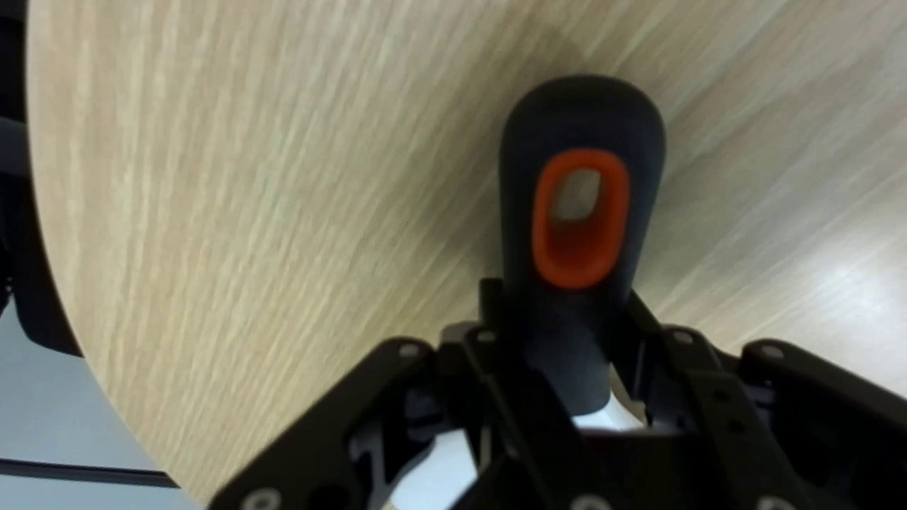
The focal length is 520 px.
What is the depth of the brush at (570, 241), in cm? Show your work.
True span ≈ 3.6 cm
Edges: (501, 225), (639, 257)
Apparent span = sqrt((639 - 501)^2 + (257 - 225)^2) = 142 px
Depth = focal length * true span / apparent span = 520 * 3.6 / 142 = 13.2 cm
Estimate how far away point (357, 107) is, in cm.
14.0
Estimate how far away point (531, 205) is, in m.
0.120
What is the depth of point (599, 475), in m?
0.075
